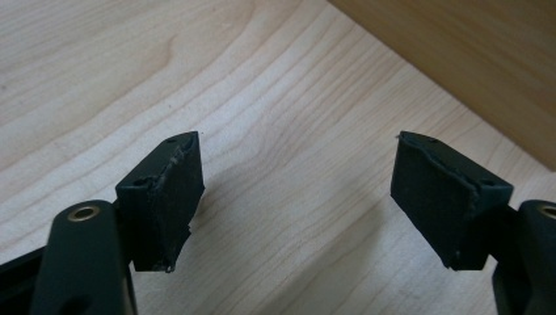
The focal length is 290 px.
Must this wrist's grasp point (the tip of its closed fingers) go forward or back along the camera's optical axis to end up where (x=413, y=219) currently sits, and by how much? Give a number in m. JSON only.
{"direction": "back", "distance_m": 0.024}

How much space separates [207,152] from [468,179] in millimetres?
87

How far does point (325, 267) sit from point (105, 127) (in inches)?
4.00

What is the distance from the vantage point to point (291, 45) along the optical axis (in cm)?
13.9

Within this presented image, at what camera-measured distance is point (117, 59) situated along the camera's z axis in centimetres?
12.9

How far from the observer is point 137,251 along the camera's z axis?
0.069 m

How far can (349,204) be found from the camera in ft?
0.356

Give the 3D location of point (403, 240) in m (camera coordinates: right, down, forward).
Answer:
(0.046, 0.030, 0.104)

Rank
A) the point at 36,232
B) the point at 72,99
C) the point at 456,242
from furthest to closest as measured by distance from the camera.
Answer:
the point at 72,99 → the point at 36,232 → the point at 456,242

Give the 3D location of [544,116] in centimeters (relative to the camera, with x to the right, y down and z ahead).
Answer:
(10.2, -1.6, 10.9)

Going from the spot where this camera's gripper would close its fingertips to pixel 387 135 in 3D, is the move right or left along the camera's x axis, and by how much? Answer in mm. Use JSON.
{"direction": "right", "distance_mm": 37}

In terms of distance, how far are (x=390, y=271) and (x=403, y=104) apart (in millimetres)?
73

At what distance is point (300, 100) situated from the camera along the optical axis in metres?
0.126

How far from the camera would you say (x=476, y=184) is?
65 mm

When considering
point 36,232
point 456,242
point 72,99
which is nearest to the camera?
point 456,242

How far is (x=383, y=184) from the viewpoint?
0.113 meters

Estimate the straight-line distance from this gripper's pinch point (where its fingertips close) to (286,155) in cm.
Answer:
0.8

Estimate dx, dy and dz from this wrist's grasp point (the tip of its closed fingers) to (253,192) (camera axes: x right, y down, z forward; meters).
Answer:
(-0.019, 0.011, -0.003)

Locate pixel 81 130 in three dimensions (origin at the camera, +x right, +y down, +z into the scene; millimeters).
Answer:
(-79, -11, 114)

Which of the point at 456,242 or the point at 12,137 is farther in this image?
the point at 12,137

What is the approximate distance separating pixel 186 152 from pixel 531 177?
0.137 metres

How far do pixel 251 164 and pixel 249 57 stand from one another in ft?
0.181

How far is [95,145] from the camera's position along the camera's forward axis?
0.112 m

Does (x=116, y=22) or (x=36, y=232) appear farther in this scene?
(x=116, y=22)

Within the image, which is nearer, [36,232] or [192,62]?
[36,232]

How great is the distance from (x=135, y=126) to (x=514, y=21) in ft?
0.479

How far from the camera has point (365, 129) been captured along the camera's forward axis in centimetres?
12.2
